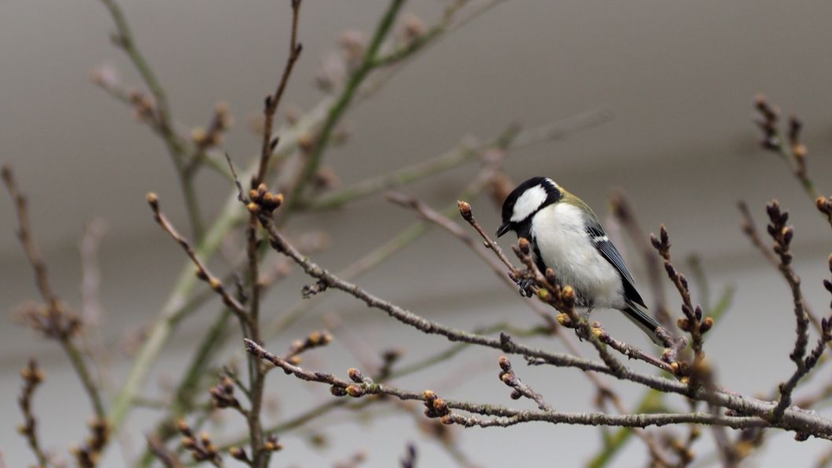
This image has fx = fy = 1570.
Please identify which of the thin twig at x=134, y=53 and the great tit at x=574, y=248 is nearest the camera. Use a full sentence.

Weighing the thin twig at x=134, y=53 against the great tit at x=574, y=248 for camera distance, the nearer is the great tit.

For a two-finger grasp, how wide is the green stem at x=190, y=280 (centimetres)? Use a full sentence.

Side to side, the width of the green stem at x=190, y=280 is about 1.2 centimetres.

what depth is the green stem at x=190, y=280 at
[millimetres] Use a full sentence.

The green stem at x=190, y=280 lies at roughly 1162 millimetres from the camera.

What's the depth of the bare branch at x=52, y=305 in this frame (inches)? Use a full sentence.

The distance from the camera to the bare branch at x=52, y=305 is 40.8 inches.

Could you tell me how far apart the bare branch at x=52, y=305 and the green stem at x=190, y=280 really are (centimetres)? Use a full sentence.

From the bare branch at x=52, y=305 to the green stem at x=190, y=280 it is 14.5 centimetres.

